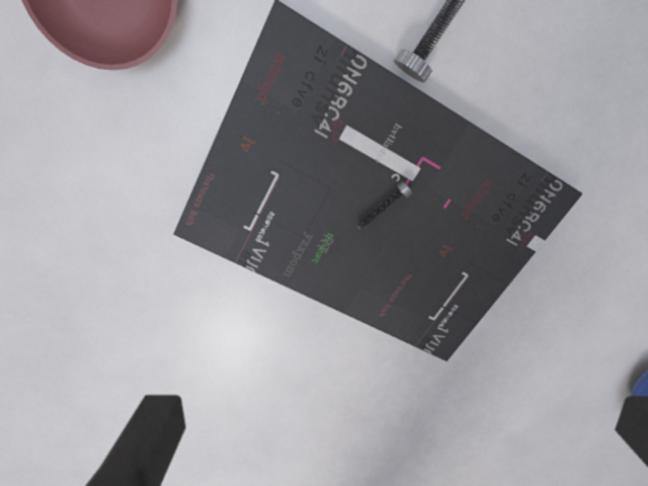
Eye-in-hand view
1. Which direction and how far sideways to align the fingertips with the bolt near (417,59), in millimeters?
right: 35
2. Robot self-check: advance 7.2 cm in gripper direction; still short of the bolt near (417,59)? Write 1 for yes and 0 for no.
1
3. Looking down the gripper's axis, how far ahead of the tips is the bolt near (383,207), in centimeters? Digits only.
17.7
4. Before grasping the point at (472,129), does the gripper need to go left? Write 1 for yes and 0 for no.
0
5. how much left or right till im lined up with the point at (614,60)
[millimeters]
right: 169
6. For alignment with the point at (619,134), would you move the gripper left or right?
right
